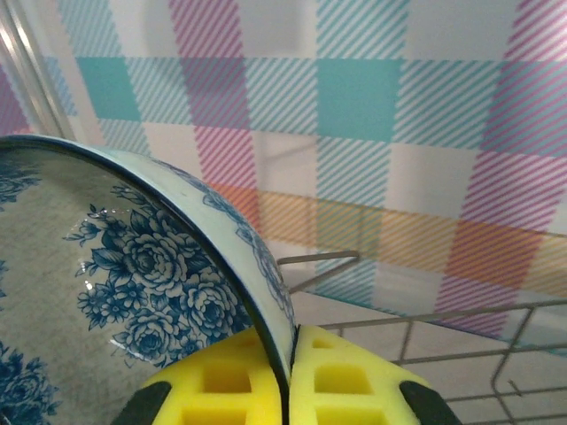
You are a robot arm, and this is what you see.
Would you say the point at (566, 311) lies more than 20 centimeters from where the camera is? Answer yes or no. Yes.
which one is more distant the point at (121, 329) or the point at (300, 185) point at (300, 185)
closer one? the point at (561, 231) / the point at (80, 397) point at (80, 397)
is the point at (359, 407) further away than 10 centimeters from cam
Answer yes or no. No.
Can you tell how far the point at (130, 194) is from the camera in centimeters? 11.4
